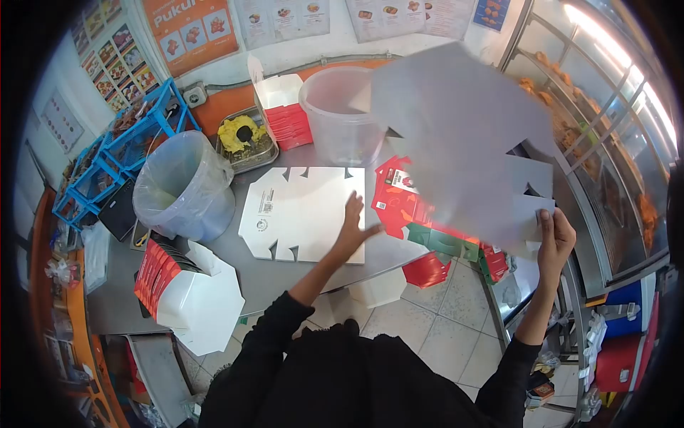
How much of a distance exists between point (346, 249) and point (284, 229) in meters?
0.249

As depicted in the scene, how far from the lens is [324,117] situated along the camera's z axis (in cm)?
46.5

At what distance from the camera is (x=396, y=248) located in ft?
1.815

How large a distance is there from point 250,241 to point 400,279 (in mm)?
741

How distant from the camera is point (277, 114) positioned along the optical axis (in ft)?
1.769

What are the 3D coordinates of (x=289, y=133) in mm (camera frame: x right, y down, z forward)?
(-186, -247, 621)

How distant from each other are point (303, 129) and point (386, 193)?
12.40 inches

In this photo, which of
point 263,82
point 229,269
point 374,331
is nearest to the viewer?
point 229,269

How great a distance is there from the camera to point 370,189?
62.6cm

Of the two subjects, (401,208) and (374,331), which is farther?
(374,331)

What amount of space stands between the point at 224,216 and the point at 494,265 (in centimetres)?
140.9

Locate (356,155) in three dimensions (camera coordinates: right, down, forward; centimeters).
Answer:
(1.8, -16.9, 61.0)

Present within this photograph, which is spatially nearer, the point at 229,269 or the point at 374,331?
the point at 229,269

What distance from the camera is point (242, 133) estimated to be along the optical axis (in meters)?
0.655

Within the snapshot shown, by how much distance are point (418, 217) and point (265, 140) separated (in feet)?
1.794

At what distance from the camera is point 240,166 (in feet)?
2.117

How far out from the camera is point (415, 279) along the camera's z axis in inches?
40.98

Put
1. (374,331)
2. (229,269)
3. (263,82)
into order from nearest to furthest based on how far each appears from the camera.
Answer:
1. (229,269)
2. (263,82)
3. (374,331)

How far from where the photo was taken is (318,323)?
118.0 centimetres

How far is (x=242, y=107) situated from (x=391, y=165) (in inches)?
24.85

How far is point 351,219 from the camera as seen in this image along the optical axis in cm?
39.3

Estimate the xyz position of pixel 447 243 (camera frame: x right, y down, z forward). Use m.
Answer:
(0.266, 0.077, 0.552)

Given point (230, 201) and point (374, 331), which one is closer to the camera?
point (230, 201)
